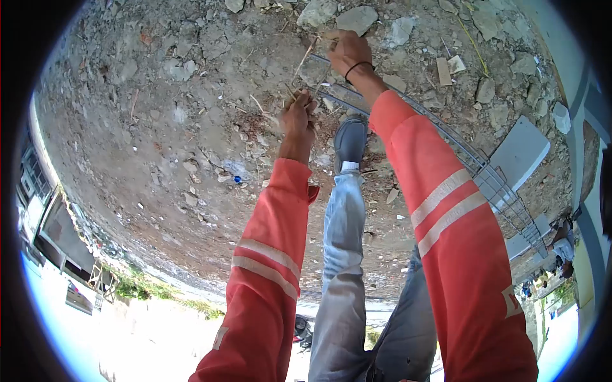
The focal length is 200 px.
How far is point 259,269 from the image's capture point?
24.5 centimetres

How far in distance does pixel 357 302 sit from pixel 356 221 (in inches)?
10.26

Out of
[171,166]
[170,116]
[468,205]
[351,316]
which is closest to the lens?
[468,205]

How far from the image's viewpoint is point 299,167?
1.090 ft

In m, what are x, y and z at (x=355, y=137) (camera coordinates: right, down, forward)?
(0.130, -0.189, 0.638)

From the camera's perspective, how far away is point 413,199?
0.719 feet

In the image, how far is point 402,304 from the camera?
486 millimetres

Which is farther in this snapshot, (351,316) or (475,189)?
(351,316)

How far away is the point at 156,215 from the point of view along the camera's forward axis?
4.452 ft

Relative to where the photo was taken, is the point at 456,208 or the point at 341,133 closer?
the point at 456,208

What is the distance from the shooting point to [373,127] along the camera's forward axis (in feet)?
0.937

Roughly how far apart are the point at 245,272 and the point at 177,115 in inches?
30.59

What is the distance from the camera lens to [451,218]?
0.578ft

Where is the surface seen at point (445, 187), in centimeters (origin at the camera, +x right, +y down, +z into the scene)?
(14.5, -0.7, 18.7)

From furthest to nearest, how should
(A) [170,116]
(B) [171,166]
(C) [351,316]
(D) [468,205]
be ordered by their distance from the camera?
(B) [171,166] > (A) [170,116] > (C) [351,316] > (D) [468,205]

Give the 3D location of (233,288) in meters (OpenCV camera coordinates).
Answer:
(-0.122, 0.139, 0.243)

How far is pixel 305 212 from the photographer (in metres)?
0.318

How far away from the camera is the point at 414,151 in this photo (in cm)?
21.3

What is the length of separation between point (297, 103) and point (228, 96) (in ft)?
1.379

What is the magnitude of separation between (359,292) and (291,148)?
40.1 centimetres

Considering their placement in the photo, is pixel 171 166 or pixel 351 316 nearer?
pixel 351 316

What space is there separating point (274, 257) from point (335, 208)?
0.423m

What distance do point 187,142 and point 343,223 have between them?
797mm
